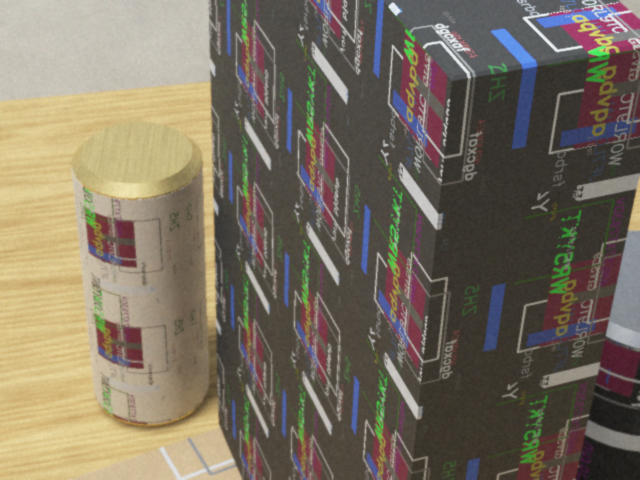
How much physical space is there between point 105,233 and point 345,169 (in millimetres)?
194

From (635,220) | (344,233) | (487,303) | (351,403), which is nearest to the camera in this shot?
(487,303)

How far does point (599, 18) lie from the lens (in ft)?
1.04

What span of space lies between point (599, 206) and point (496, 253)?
0.093 feet

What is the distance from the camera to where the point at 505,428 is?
372 mm

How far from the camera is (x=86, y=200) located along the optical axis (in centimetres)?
53.9

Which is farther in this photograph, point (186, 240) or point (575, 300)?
point (186, 240)

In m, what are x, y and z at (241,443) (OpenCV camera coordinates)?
(-0.033, 0.086, 0.570)

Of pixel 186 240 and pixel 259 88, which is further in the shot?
pixel 186 240

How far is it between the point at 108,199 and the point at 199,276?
62mm

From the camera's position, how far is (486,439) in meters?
0.37

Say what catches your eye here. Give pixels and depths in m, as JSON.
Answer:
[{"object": "can", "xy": [143, 270], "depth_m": 0.551}]

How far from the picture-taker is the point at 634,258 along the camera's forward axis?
21.12 inches

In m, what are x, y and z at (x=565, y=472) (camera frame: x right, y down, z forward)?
(0.072, 0.068, 0.394)

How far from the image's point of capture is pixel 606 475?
0.54 meters

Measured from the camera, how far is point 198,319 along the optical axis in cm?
58.6

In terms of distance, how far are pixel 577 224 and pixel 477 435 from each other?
2.77 inches

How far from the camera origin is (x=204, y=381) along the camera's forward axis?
2.013ft
